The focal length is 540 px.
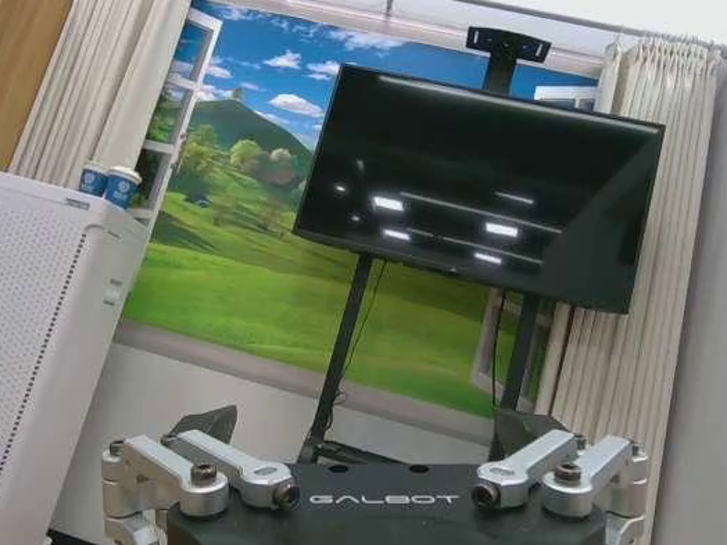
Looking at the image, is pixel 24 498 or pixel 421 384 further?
pixel 421 384

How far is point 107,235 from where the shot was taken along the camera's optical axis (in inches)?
54.83

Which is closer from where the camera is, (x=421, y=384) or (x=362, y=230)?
(x=362, y=230)

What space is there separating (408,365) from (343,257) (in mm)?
411

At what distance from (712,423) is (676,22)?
127.6 centimetres

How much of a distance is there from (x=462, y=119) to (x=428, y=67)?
1.383 feet

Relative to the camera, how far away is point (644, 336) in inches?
62.49

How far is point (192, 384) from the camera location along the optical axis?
68.05 inches

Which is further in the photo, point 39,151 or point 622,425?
point 39,151

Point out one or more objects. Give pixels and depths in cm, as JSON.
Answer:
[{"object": "TV", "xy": [477, 185], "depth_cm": 157.0}]

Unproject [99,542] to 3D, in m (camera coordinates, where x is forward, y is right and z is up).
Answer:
(1.599, -0.814, -0.835)

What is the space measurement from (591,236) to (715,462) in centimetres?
64.5

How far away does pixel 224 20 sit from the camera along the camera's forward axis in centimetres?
198.8

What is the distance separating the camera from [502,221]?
1546mm

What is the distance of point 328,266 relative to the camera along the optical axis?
1.795 meters

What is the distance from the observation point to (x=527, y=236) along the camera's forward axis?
1534 mm

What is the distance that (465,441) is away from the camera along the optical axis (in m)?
1.674

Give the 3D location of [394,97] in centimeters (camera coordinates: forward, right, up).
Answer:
(163.5, 9.1, 51.7)
